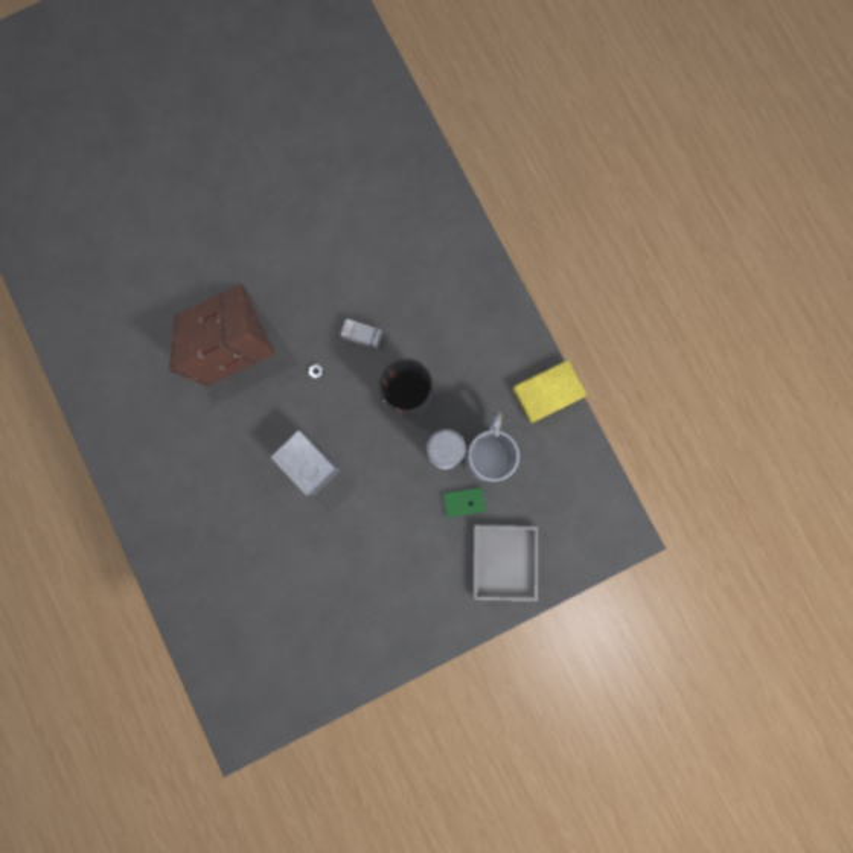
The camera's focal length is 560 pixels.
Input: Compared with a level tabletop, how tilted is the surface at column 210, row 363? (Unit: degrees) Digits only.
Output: 90
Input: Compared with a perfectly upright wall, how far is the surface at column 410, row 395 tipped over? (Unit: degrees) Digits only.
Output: 90
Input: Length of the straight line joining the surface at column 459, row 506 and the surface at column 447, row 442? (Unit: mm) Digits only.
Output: 158
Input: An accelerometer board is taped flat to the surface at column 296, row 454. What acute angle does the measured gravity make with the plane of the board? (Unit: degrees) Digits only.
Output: 89
